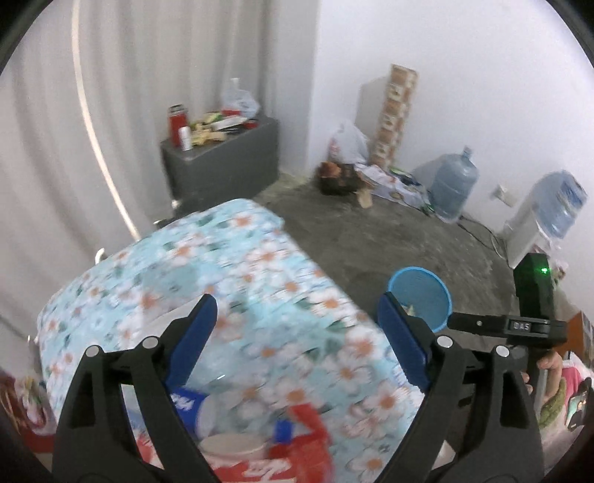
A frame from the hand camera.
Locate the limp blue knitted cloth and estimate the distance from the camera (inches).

not visible

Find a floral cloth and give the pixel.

(238, 282)

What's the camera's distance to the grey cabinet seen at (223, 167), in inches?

~37.2 inches

